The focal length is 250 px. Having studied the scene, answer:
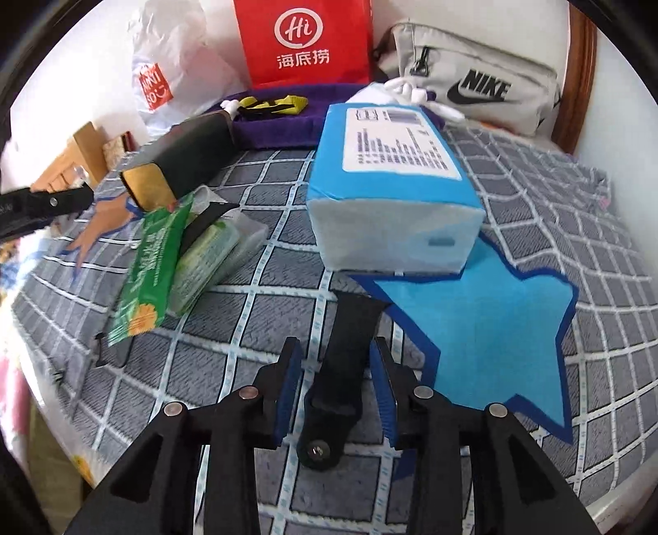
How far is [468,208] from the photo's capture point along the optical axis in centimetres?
10.6

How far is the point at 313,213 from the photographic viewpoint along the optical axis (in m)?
0.117

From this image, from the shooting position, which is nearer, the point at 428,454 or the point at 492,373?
the point at 428,454

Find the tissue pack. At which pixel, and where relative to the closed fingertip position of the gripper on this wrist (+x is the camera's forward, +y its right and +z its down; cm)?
[391, 185], offset (-1.8, 2.6, -8.1)

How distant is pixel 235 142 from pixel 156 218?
15.0 centimetres

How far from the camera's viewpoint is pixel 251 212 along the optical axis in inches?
7.63

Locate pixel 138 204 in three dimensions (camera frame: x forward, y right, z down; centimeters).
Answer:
(21.3, -22.0, -8.5)

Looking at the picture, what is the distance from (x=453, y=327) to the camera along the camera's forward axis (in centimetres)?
12.5

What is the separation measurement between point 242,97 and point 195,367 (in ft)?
1.451

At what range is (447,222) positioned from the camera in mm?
114

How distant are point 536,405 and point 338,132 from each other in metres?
0.205

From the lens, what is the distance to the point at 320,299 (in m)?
0.141

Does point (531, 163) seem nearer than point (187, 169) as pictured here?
No

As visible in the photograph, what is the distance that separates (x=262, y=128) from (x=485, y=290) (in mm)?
268

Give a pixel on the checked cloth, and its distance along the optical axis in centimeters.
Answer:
(206, 329), 13.5 centimeters

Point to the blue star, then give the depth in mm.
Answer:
(494, 329), 120 mm

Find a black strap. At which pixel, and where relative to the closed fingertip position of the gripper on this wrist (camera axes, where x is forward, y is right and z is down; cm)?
(348,354), offset (-0.8, 0.6, 0.0)

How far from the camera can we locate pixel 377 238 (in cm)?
12.7

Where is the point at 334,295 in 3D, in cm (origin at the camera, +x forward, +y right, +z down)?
(14.2, 0.0, 0.9)

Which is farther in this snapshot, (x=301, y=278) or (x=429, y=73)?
(x=429, y=73)

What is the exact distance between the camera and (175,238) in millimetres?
138
